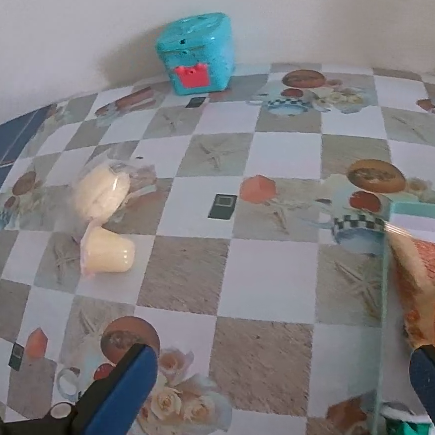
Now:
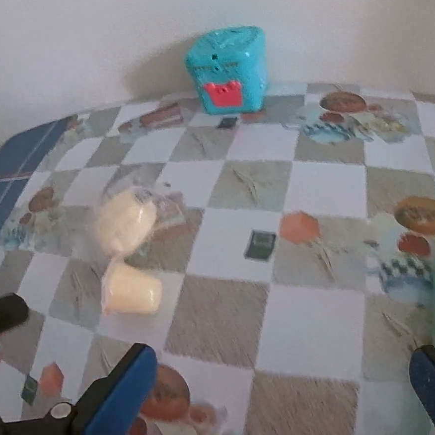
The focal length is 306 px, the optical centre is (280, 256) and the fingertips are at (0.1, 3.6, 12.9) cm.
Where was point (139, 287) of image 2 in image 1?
[114, 248]
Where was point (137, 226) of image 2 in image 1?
[112, 194]
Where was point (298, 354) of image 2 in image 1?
[256, 300]
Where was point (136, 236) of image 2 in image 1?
[111, 203]
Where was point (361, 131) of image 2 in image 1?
[319, 104]
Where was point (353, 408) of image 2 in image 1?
[308, 349]
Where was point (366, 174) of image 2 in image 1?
[322, 141]
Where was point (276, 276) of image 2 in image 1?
[236, 233]
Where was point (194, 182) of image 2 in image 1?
[164, 156]
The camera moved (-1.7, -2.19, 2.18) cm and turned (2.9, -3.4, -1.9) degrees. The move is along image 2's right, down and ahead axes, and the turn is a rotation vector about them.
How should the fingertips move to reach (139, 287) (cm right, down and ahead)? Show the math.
In image 1: (114, 248)
Lens distortion: too large to triangulate
Depth ~ 19.4 cm
Right of the camera ~ -9.7 cm
Down from the camera ~ 2.1 cm
From the fingertips = (right, down, depth) - fingertips = (-9.7, 2.1, 19.4) - (0.1, 3.6, 12.9) = (-9.8, -1.5, 6.5) cm
Between the fingers? no
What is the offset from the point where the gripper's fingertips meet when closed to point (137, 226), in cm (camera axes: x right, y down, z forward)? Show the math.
In image 1: (112, 194)
Lens distortion: too large to triangulate
Depth ~ 21.1 cm
Right of the camera ~ -10.7 cm
Down from the camera ~ -2.3 cm
From the fingertips = (right, down, depth) - fingertips = (-10.7, -2.3, 21.1) - (0.1, 3.6, 12.9) = (-10.8, -5.9, 8.2) cm
Between the fingers? no
